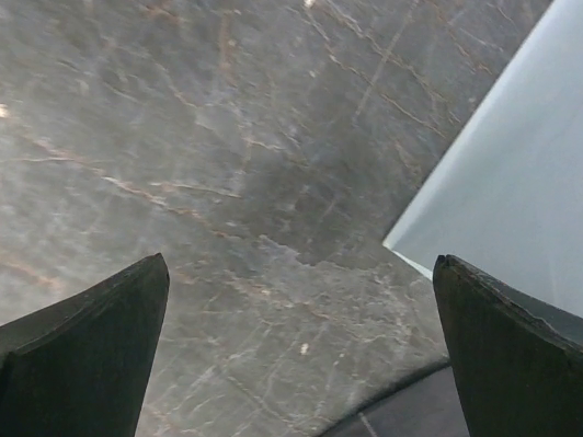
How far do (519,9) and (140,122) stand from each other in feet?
0.607

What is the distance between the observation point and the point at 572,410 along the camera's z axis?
0.238ft

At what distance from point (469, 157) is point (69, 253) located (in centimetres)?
18.7

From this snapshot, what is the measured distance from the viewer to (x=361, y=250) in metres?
0.227

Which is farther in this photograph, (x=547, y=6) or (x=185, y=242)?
(x=547, y=6)

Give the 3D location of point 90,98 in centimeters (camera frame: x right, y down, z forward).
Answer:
(-7.7, -4.6, 18.2)

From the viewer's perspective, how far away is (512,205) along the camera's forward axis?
0.804 feet

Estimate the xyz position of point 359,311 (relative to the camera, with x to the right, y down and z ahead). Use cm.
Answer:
(3.4, 4.6, 23.4)

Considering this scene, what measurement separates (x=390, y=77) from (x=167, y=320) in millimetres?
147

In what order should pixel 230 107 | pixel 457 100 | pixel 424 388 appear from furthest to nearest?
1. pixel 424 388
2. pixel 457 100
3. pixel 230 107

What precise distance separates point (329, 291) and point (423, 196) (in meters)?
0.065

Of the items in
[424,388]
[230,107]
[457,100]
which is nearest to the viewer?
[230,107]

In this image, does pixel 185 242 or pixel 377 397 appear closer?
pixel 185 242

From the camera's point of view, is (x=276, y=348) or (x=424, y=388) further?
(x=424, y=388)

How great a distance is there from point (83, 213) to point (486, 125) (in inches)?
7.42

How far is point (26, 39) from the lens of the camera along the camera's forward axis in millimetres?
173

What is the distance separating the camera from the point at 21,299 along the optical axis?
0.191m

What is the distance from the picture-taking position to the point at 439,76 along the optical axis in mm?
219

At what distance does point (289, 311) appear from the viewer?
22.3cm

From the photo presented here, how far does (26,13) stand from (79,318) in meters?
0.132

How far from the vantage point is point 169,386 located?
21.5cm

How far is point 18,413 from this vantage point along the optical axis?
74mm

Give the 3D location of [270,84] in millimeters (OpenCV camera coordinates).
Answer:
(-9, -56, 200)
